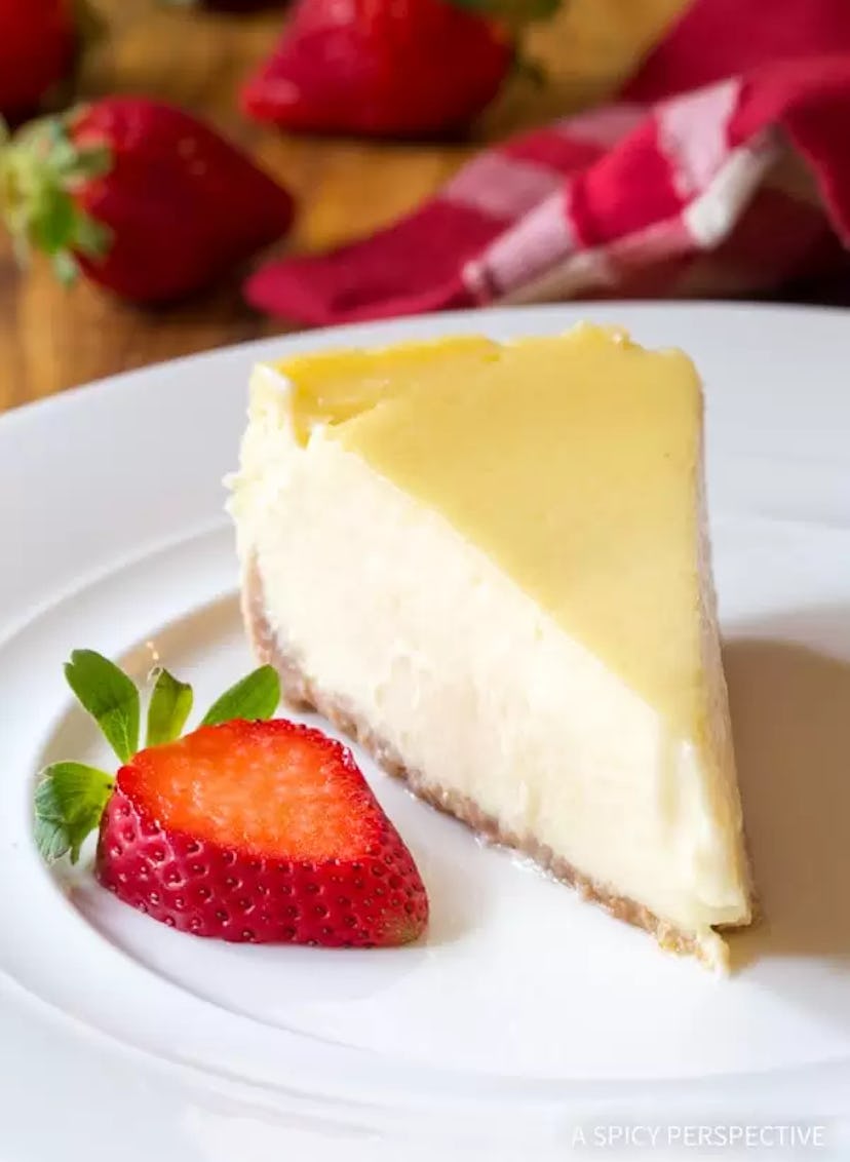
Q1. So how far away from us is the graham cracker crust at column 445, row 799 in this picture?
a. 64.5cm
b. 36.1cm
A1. b

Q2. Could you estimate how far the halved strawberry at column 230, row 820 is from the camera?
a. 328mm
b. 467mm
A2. a

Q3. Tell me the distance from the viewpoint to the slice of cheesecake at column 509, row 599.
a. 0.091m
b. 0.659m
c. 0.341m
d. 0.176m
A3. c

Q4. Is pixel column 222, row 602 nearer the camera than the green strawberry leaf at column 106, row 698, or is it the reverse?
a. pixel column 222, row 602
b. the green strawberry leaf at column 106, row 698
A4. b

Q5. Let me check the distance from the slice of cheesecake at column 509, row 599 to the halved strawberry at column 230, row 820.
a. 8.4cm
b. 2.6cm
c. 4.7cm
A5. c

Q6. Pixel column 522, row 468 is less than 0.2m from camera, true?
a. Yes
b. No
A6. b

